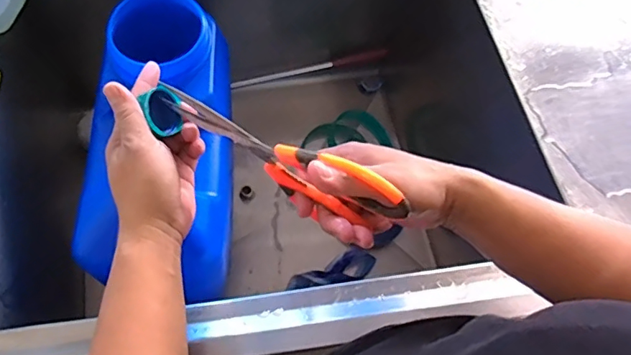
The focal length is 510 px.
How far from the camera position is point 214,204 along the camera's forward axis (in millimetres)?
547

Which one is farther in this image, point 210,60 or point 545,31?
point 545,31

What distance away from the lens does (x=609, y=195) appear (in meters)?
0.58

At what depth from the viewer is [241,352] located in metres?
0.46

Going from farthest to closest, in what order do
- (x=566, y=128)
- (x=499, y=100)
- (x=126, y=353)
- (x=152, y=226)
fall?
(x=499, y=100) → (x=566, y=128) → (x=152, y=226) → (x=126, y=353)

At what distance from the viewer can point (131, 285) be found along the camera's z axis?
0.34 metres

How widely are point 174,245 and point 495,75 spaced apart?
0.47 meters

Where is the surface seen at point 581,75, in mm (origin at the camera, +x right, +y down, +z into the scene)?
(296, -119, 634)

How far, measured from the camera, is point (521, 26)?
2.127ft

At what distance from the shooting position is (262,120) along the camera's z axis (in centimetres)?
106.4

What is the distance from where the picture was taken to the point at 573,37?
2.150 feet

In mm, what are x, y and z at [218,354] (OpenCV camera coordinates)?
(-90, 157, 456)

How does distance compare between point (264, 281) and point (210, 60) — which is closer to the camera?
point (210, 60)

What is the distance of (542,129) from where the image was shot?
0.60 m

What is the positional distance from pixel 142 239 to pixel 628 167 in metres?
0.51

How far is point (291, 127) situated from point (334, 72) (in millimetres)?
155

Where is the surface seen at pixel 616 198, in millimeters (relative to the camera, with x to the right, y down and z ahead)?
(300, 19, 583)

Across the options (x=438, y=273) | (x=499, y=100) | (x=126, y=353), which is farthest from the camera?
(x=499, y=100)

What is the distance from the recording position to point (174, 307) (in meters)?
0.36

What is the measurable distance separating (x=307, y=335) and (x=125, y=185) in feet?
0.73

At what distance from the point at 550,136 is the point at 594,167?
0.05m

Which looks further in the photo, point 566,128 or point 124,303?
point 566,128

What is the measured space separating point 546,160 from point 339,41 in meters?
0.58
